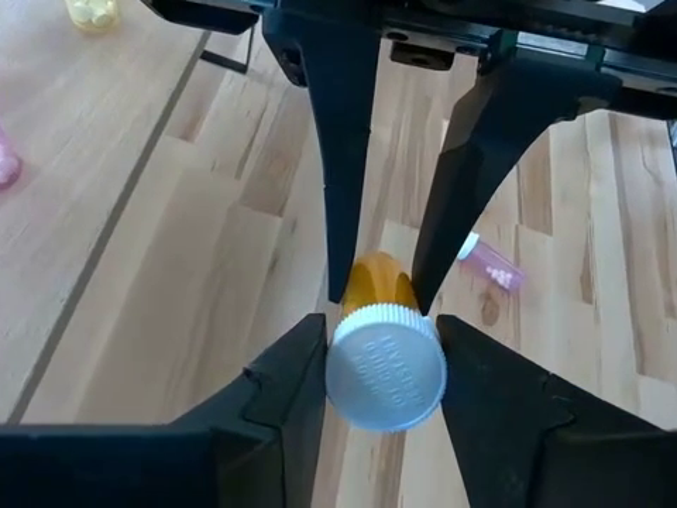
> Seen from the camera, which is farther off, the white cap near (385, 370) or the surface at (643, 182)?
The surface at (643, 182).
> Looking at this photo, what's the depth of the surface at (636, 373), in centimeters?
The camera is 41.6 cm from the surface at (636, 373).
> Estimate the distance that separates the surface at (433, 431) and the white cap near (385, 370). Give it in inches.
About 11.3 in.
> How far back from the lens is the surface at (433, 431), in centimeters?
Close to 34.5 cm.
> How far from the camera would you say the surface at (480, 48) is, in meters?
It's 0.126 m away.
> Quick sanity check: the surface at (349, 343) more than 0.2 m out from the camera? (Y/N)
N
